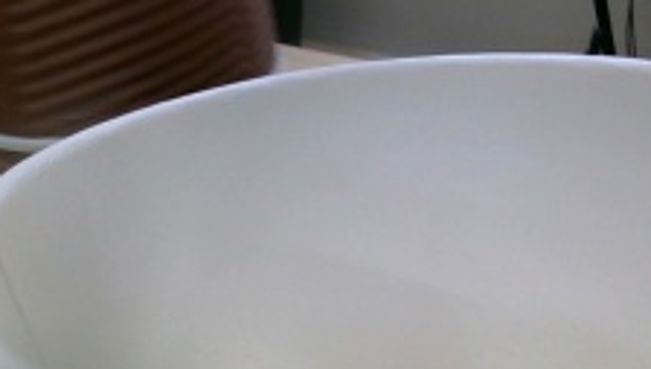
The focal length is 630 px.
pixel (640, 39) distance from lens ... 55.5 inches
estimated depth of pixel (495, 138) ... 4.7 inches
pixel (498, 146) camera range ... 4.7 inches
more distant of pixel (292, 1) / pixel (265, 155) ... Pixel (292, 1)
